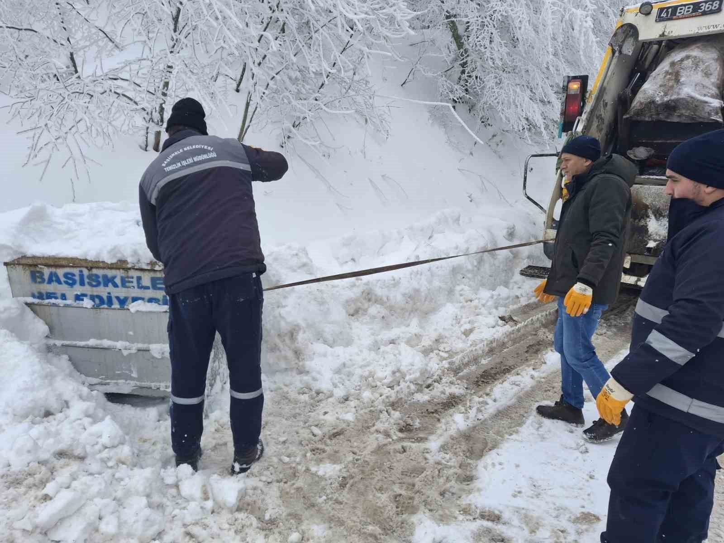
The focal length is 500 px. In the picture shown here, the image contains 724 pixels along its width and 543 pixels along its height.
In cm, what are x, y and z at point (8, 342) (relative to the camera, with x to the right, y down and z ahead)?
(-197, 40, 276)

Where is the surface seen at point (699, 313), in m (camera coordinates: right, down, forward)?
(1.10, 0.14, 1.62)

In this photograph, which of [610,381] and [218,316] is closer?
[610,381]

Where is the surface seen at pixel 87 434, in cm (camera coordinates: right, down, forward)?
(-141, 83, 254)

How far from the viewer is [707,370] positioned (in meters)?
1.70

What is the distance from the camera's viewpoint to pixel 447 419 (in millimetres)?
3299

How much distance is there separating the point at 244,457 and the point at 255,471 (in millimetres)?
105

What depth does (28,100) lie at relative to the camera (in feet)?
15.3

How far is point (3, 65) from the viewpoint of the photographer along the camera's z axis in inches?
189

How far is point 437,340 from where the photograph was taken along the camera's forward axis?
4.36m

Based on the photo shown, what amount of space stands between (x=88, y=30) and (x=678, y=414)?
18.0ft

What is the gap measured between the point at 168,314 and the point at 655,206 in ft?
14.3

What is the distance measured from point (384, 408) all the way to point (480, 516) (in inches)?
41.1

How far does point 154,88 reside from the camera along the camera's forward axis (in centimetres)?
478

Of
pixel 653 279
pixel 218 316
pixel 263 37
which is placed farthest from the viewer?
pixel 263 37

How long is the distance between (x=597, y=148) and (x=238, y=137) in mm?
4382

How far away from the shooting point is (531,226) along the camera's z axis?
729 centimetres

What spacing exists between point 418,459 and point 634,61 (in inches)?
210

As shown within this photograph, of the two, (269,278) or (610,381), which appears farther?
(269,278)

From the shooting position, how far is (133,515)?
7.39 feet

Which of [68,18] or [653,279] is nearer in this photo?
[653,279]

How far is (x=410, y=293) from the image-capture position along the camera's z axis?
4.81 metres

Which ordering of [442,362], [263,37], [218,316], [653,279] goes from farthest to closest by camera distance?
[263,37] > [442,362] > [218,316] > [653,279]
